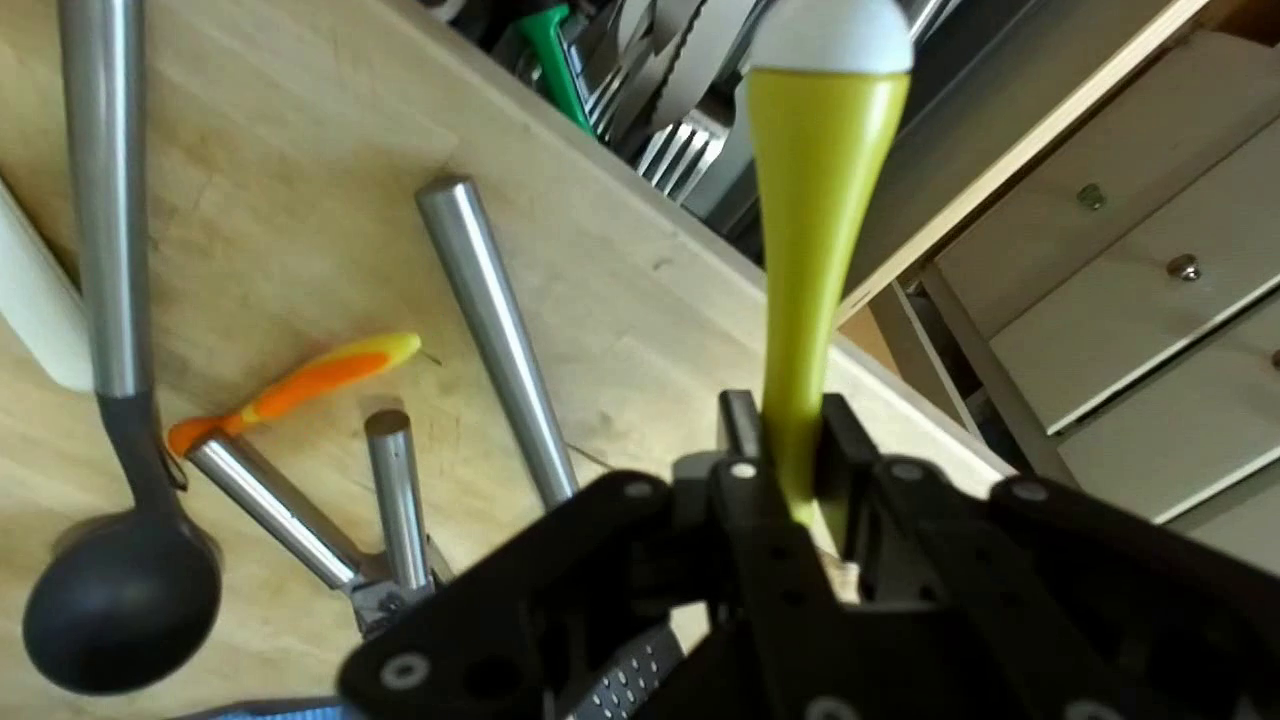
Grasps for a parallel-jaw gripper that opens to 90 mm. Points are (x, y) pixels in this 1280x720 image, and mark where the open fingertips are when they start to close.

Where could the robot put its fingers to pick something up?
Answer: [[464, 352], [559, 331]]

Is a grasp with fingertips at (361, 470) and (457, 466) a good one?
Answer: Yes

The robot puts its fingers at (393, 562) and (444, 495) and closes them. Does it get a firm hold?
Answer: No

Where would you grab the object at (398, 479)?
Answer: [[369, 484], [452, 488]]

